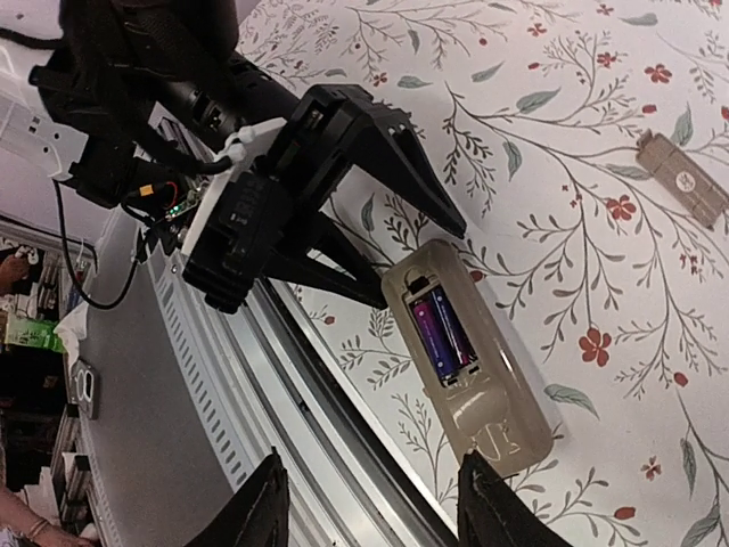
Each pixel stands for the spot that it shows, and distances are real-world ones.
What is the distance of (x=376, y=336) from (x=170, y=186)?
0.273m

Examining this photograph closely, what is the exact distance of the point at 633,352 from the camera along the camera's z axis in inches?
6.09

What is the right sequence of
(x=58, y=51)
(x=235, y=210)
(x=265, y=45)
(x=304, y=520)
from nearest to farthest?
(x=235, y=210) → (x=58, y=51) → (x=304, y=520) → (x=265, y=45)

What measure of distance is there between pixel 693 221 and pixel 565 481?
0.146m

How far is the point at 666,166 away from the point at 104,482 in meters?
0.739

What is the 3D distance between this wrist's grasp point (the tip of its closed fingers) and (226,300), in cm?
8.1

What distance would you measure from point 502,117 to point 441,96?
5.3cm

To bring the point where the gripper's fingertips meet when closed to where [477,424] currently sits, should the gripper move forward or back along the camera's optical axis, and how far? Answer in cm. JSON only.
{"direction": "forward", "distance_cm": 7.8}

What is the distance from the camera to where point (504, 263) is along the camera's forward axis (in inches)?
8.07

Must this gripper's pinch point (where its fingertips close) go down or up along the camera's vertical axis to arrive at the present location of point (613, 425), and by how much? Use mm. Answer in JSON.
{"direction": "down", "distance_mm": 22}

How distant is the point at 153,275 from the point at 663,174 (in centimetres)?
51.3

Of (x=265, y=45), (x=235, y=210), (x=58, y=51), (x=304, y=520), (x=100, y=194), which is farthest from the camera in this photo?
(x=265, y=45)

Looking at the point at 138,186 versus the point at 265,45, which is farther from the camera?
the point at 265,45

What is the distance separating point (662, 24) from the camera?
0.550 feet

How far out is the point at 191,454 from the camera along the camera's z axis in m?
0.320

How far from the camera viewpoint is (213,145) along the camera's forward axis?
0.648 feet

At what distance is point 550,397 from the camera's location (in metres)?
0.173

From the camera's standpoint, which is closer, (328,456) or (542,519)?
(542,519)

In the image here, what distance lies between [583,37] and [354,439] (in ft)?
1.011

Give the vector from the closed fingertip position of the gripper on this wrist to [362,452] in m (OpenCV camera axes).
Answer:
(-0.004, 0.064, 0.138)

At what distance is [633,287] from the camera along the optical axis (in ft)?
0.530

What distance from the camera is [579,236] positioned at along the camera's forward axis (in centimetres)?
18.3

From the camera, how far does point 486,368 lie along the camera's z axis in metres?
0.176

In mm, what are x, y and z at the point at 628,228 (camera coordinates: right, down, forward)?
(135, -22, 169)

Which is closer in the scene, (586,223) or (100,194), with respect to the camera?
(586,223)

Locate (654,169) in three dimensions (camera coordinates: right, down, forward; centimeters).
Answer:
(15.3, -5.4, 16.2)

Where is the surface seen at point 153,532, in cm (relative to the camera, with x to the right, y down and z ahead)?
(-25.4, 31.2, 34.2)
